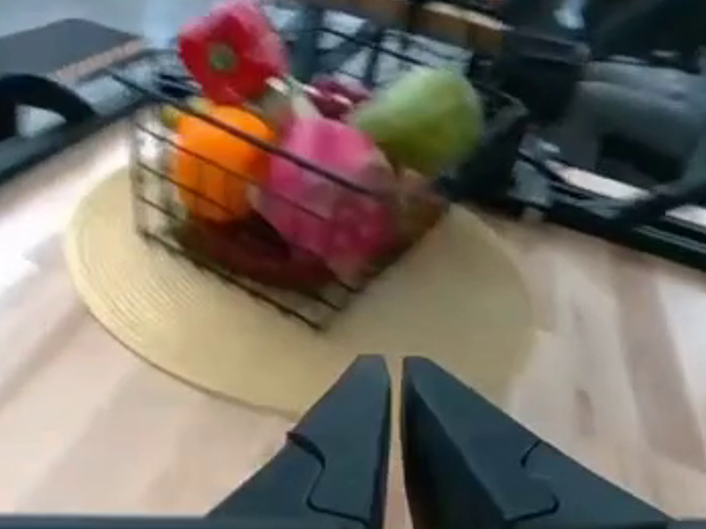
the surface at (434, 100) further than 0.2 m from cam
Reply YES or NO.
YES

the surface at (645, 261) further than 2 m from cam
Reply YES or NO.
NO

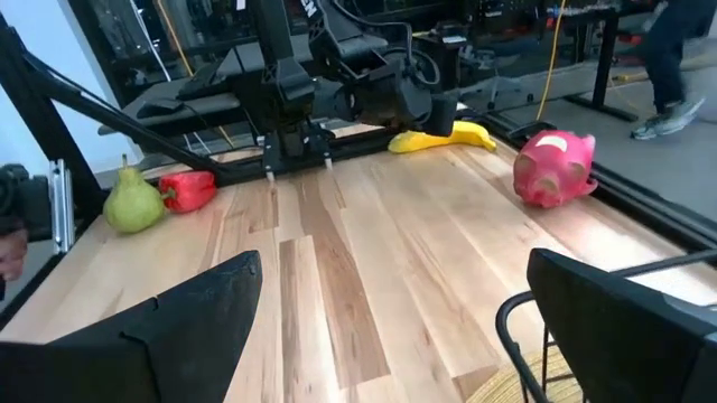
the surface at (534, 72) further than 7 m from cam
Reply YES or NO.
NO

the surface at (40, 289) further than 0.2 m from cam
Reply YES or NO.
YES

